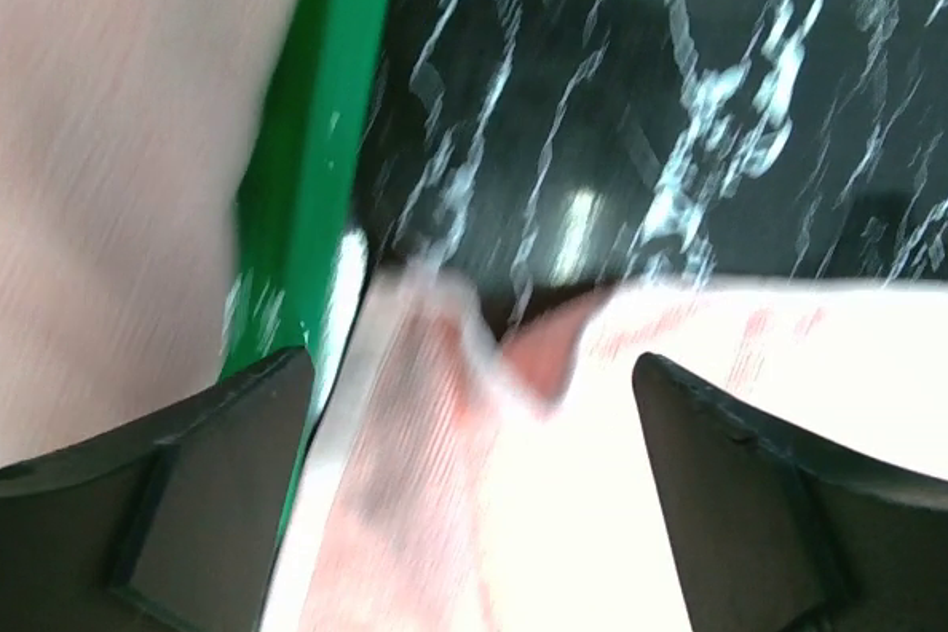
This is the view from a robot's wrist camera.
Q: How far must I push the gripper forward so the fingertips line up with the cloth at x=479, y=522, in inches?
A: about 0.7 inches
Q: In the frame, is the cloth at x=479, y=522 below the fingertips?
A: yes
